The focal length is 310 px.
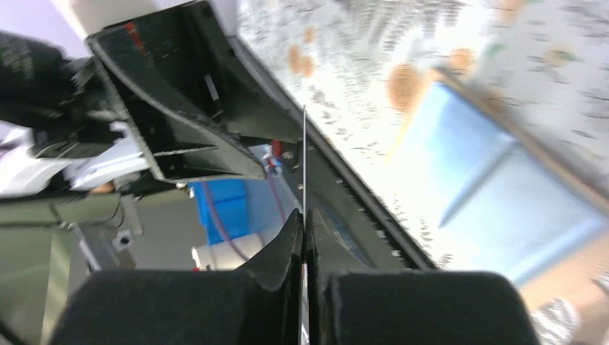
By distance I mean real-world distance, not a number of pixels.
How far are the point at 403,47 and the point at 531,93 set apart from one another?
0.11m

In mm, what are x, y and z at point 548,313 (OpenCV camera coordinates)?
(153, 87, 195)

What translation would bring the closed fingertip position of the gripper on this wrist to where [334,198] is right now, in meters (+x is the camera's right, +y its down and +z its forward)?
(0.036, 0.012, 0.263)

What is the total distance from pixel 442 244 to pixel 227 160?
190 mm

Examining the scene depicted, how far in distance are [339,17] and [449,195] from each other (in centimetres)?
21.4

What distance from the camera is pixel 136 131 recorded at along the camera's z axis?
7.86 inches

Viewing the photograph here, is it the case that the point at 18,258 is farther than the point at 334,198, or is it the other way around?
the point at 18,258

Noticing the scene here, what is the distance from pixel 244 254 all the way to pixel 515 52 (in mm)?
710

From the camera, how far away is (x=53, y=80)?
0.22 meters

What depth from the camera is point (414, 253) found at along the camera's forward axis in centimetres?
29.6

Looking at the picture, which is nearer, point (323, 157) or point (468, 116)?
point (468, 116)

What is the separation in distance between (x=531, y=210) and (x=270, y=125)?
0.594 ft

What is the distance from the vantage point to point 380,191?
0.32 m

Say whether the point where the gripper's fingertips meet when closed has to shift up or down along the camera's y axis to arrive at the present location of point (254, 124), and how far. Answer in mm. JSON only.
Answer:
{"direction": "up", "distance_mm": 58}

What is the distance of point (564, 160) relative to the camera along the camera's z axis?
17.0 centimetres

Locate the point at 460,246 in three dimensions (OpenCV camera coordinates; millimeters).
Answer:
(122, 56, 246)

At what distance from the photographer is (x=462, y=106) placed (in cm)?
21.9

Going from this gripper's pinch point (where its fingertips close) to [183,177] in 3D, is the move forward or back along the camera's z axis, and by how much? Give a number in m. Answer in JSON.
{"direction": "forward", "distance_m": 0.066}

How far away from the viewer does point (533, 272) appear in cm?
19.7

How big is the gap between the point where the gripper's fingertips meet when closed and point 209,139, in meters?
0.09

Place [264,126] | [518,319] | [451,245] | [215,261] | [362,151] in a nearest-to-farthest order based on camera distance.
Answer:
[518,319]
[264,126]
[451,245]
[362,151]
[215,261]

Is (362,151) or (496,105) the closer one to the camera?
(496,105)

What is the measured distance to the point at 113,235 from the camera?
85.6 centimetres

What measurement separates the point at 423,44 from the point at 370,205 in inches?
6.78

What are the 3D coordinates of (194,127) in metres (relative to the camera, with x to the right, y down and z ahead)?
(-0.069, -0.030, 0.189)

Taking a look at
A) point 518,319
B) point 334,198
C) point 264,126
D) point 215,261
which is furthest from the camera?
point 215,261

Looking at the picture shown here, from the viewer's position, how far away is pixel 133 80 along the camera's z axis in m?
0.17
